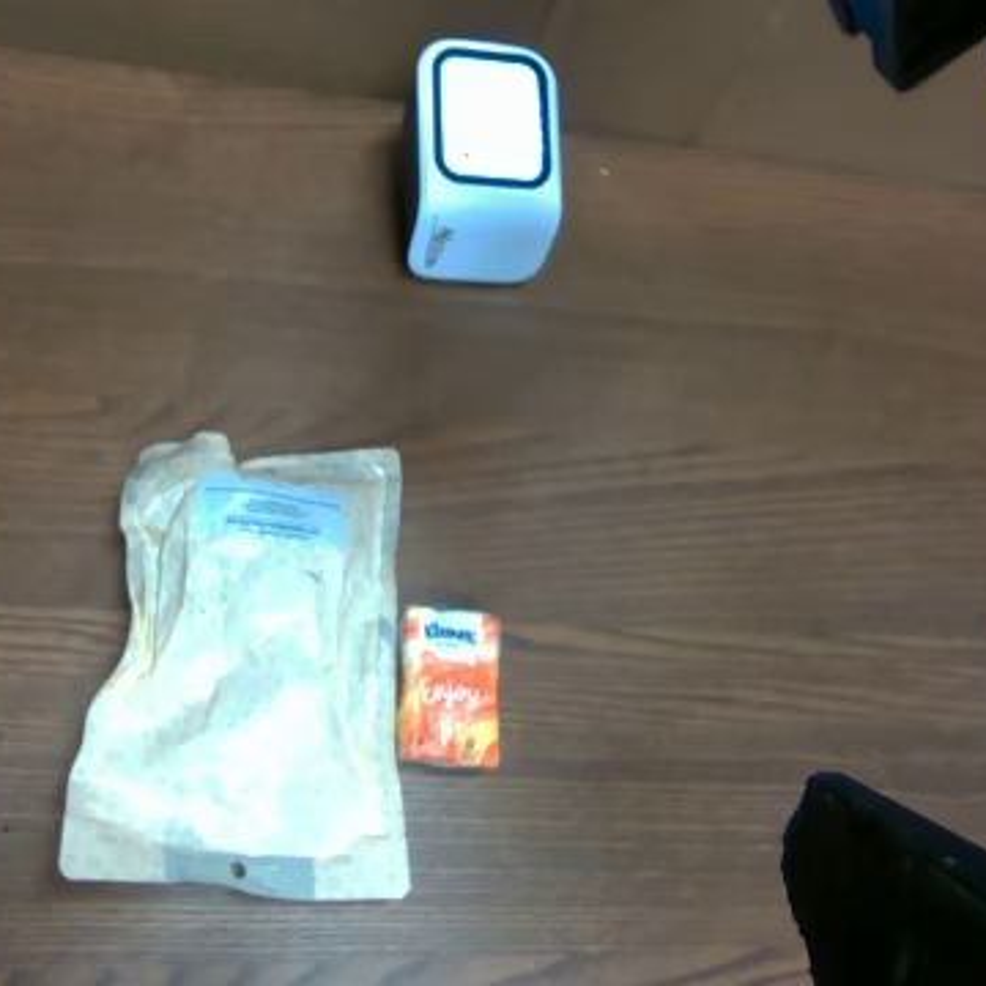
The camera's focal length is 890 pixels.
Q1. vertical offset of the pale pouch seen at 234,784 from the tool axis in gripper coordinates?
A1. 224 millimeters down

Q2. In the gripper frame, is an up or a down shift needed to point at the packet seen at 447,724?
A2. down

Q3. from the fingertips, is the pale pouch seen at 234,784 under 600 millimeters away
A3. yes

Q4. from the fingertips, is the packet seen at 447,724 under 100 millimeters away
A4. no

